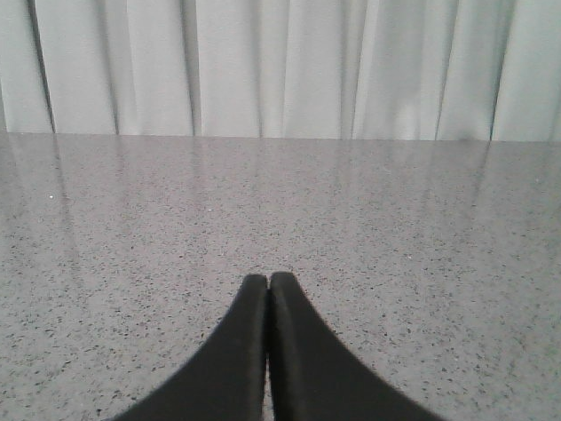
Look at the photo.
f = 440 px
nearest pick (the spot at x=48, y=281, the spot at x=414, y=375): the spot at x=414, y=375
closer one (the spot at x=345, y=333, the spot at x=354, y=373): the spot at x=354, y=373
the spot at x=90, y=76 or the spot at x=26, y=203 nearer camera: the spot at x=26, y=203
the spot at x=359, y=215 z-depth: 18.1 inches
